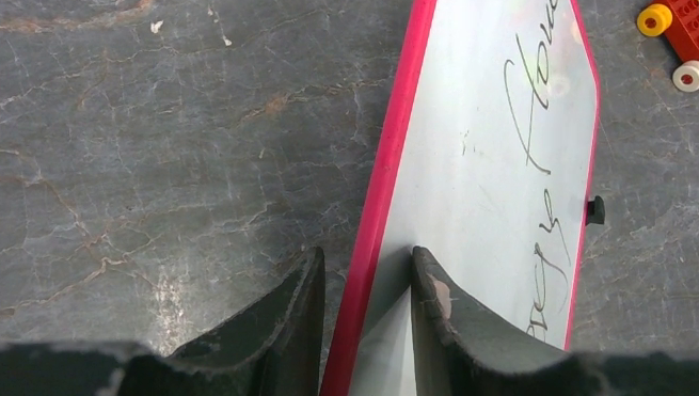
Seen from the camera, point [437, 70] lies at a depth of 16.3 cm.
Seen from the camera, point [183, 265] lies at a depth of 30.4 cm.
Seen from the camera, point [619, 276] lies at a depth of 38.0 cm.
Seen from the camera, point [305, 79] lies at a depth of 34.4 cm.
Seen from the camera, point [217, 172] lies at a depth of 31.9 cm.
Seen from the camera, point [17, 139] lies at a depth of 29.4 cm.
